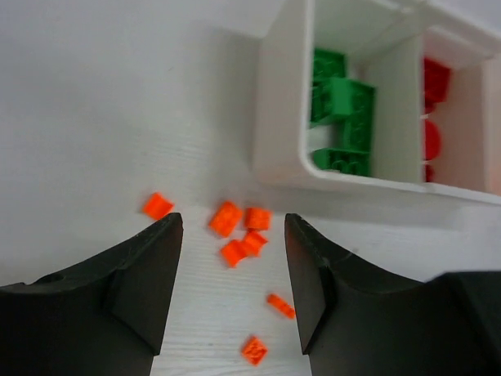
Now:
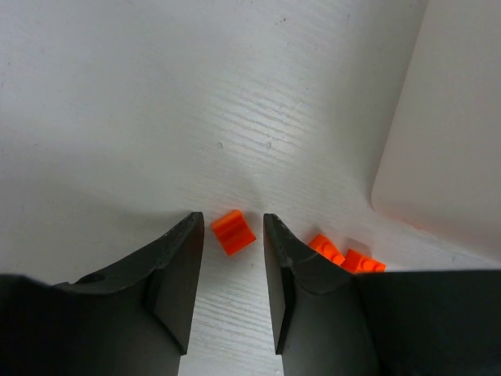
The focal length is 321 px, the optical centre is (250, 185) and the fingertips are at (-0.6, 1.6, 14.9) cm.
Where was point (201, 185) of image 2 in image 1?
[135, 181]
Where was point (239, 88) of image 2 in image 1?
[152, 115]
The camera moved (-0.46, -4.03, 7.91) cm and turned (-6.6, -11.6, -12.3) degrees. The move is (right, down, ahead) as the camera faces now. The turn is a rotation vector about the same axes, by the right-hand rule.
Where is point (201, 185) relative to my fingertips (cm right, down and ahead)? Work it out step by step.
Same point in image 1: (135, 181)
Lens distortion: small
Corrected for the turn = (135, 181) rotated by (6.6, 11.6, 12.3) degrees = (210, 128)
Disparity in y = 128 − 185 = -57 px
Pixels from centre = 128 − 185 = -57 px
Depth = (focal length × move down − pixels from centre × move ahead) ÷ disparity = (321 × (-4.03) − (-57) × 7.91) ÷ (-57) = (-1293.63 − (-450.87)) ÷ (-57) = -842.76 ÷ (-57) = 14.8 cm
Right of the camera = (x − centre x) × depth ÷ focal length = (201 − 250) × 14.8 ÷ 321 = -2.3 cm
Down from the camera = (y − centre y) × depth ÷ focal length = (185 − 185) × 14.8 ÷ 321 = 0.0 cm
Offset = (right, down, depth) − fingertips = (-2.3, 0.0, 14.8) − (-0.6, 1.6, 14.9) = (-1.7, -1.6, -0.1) cm
Between the fingers? maybe
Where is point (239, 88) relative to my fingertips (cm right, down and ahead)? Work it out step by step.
Same point in image 1: (152, 115)
Lens distortion: small
Corrected for the turn = (152, 115) rotated by (6.6, 11.6, 12.3) degrees = (238, 66)
Disparity in y = 66 − 88 = -22 px
Pixels from centre = 66 − 185 = -119 px
Depth = (focal length × move down − pixels from centre × move ahead) ÷ disparity = (321 × (-4.03) − (-119) × 7.91) ÷ (-22) = (-1293.63 − (-941.29)) ÷ (-22) = -352.34 ÷ (-22) = 16.0 cm
Right of the camera = (x − centre x) × depth ÷ focal length = (239 − 250) × 16.0 ÷ 321 = -0.5 cm
Down from the camera = (y − centre y) × depth ÷ focal length = (88 − 185) × 16.0 ÷ 321 = -4.8 cm
Offset = (right, down, depth) − fingertips = (-0.5, -4.8, 16.0) − (-0.6, 1.6, 14.9) = (0.1, -6.4, 1.1) cm
Between the fingers? no
